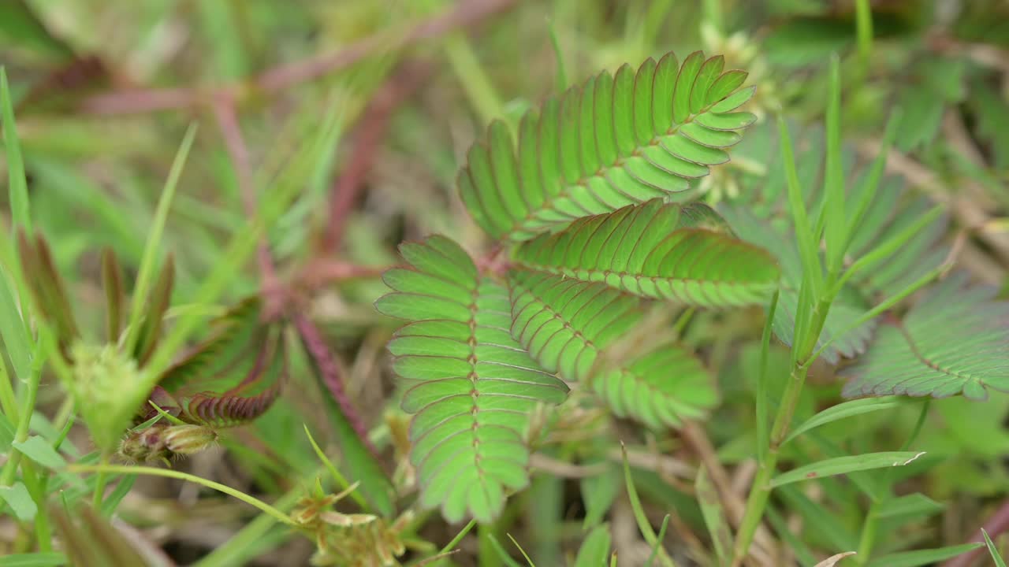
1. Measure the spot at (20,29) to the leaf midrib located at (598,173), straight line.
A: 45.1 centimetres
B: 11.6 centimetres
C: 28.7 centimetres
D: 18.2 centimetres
B
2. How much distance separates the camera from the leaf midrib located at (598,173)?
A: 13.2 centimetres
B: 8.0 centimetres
A
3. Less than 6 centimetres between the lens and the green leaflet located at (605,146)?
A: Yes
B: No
B
